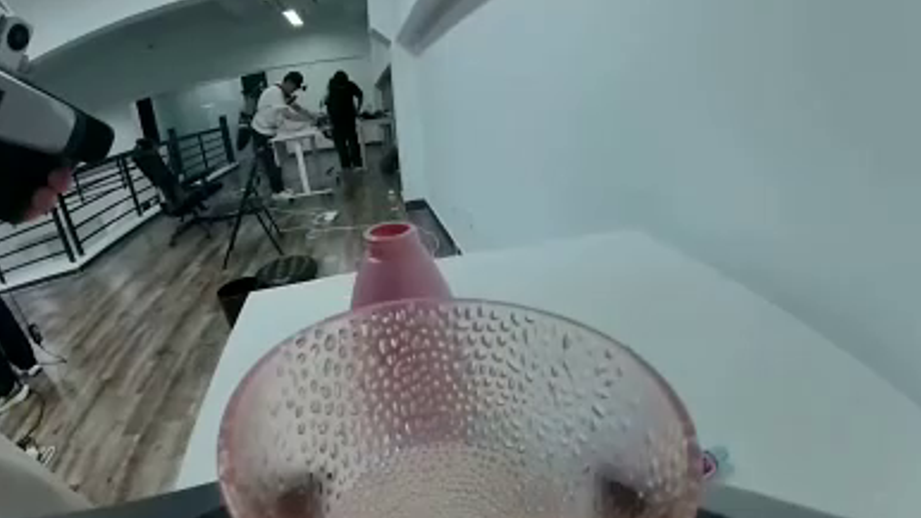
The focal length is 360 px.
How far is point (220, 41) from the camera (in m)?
3.558
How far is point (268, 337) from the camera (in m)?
0.355
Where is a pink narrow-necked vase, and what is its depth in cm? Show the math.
Location: (397, 263)
Endpoints: (358, 268), (436, 258)
Span in the image = sqrt((436 - 358)^2 + (268 - 258)^2) = 79 px
Physical span ≈ 4.0 cm
Depth = focal length * physical span / span in the image = 360 * 4.0 / 79 = 18.2 cm
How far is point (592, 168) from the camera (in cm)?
76.1
